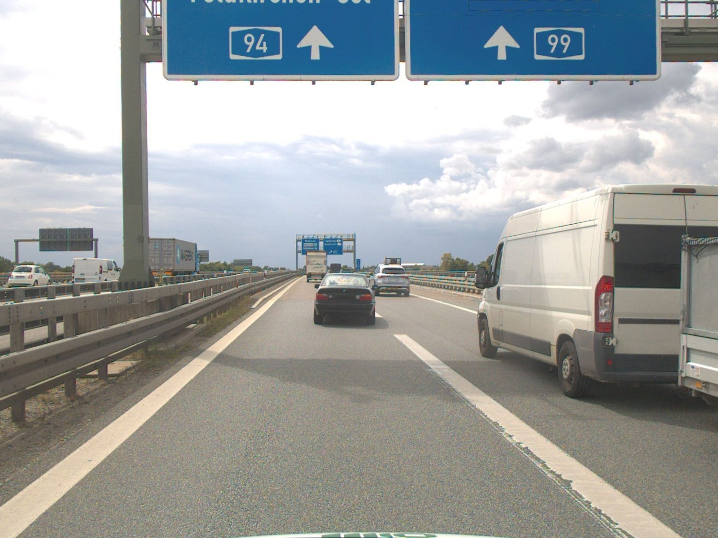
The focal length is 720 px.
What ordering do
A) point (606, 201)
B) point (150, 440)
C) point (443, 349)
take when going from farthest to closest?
point (443, 349)
point (606, 201)
point (150, 440)

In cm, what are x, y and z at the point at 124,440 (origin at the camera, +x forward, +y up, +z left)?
(670, -152, 219)

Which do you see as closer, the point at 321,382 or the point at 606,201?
the point at 606,201

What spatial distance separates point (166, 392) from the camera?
8849 millimetres

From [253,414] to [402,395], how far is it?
206cm

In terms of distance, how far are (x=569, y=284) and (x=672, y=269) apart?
8.16 feet

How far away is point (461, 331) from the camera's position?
17.9m

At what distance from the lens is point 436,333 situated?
17311mm

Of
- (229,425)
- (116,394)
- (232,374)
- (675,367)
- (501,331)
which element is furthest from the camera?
(501,331)

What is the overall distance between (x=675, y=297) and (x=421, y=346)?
739 cm

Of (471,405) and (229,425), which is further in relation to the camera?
(471,405)

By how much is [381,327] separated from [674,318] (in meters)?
11.6

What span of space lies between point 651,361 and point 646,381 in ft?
0.71

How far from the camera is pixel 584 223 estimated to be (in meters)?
8.70

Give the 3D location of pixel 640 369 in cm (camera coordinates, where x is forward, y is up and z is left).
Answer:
(741, -97, -284)

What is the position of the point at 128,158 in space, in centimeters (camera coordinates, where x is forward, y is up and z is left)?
(1472, 215, 473)

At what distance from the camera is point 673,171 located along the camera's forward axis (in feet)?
22.6

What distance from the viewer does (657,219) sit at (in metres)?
7.48

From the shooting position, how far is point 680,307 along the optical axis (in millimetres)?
7471

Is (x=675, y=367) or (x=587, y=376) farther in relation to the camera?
(x=587, y=376)

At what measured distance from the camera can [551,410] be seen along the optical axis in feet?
26.4

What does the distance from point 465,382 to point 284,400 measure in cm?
277

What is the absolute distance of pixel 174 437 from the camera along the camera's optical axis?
6512 mm
